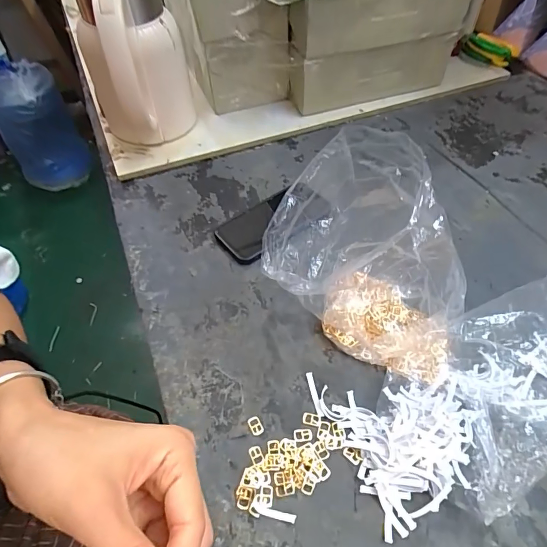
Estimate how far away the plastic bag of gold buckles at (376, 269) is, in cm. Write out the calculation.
Opposite edges: (362, 125), (362, 362)
Actual size ≈ 23.2 cm
Size in the image = 362 − 125 = 237 px
Focal length ≈ 380 px
Depth = focal length × actual size ÷ size in the image = 380 × 23.2 ÷ 237 = 37.2 cm
